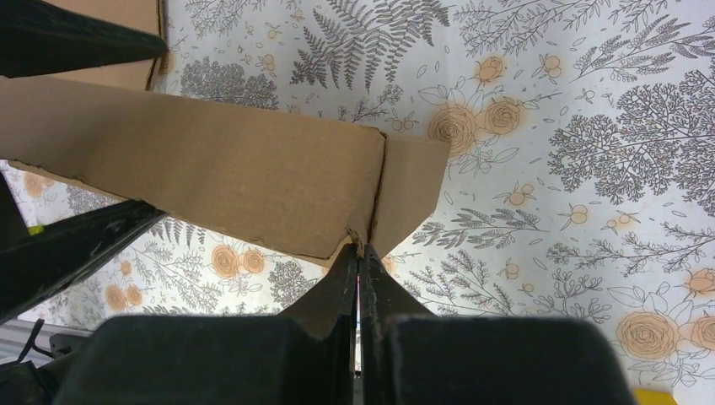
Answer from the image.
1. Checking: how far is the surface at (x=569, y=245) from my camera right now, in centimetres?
28.9 centimetres
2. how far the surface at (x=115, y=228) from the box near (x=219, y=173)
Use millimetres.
43 millimetres
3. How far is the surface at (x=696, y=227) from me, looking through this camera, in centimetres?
25.8 centimetres
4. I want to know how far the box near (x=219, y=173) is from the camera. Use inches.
5.5 inches
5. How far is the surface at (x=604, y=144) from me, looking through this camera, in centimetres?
27.0 centimetres
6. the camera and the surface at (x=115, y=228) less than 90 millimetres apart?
no
